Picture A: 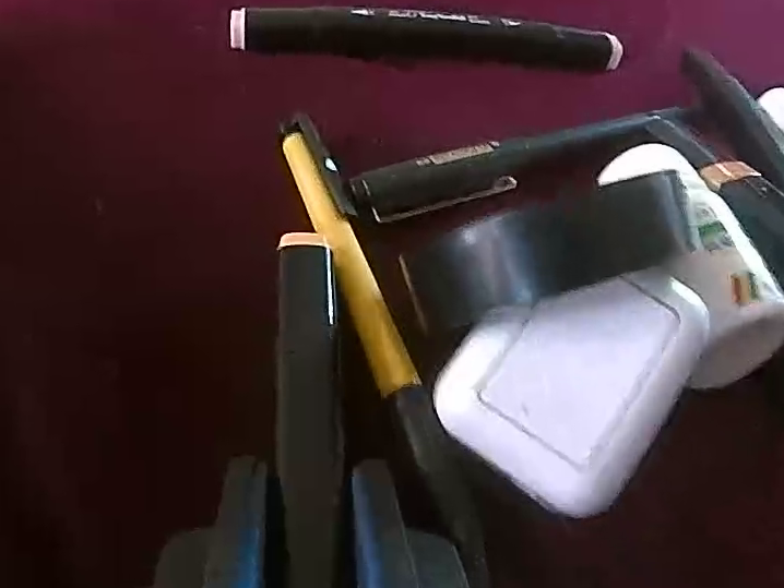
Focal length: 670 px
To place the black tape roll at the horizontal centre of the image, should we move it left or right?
left
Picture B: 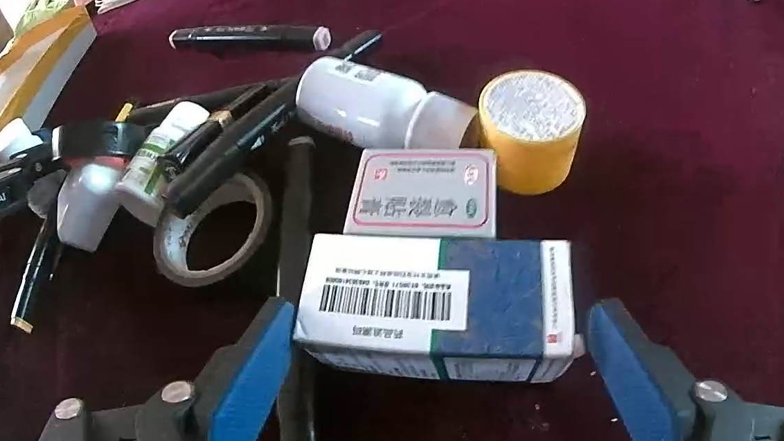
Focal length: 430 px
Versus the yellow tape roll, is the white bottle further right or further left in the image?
left
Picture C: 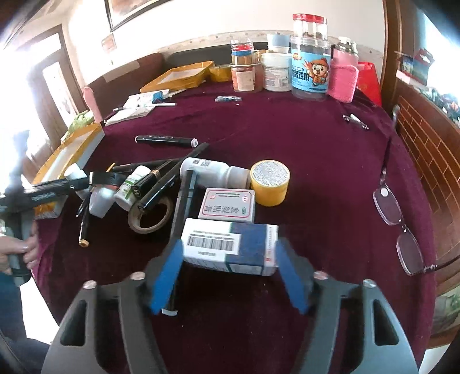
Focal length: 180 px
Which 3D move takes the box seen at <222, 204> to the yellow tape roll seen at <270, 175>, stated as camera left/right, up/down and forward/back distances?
4.7 centimetres right, 2.7 centimetres up and 2.0 centimetres forward
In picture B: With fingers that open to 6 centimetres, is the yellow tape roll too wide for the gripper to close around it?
no
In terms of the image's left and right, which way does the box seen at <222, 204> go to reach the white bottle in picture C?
left
